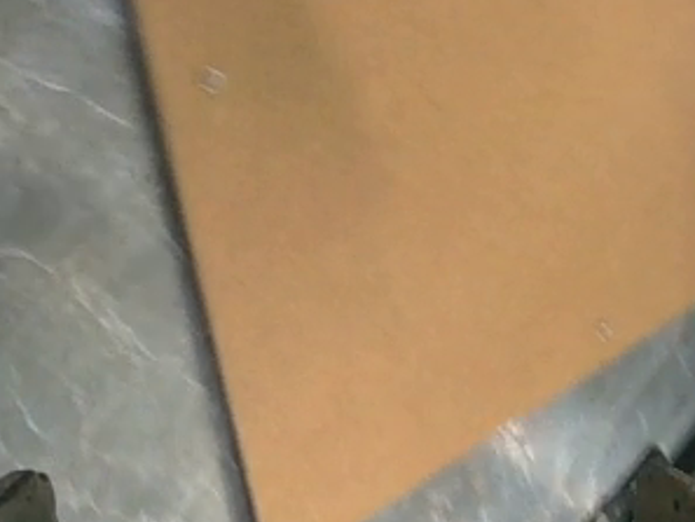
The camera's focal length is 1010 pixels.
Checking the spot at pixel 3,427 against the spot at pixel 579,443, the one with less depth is the spot at pixel 3,427.
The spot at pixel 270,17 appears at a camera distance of 20.4 cm.
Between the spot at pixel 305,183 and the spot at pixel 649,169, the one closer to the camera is the spot at pixel 305,183.
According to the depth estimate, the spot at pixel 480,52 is 24.3 cm from the camera.
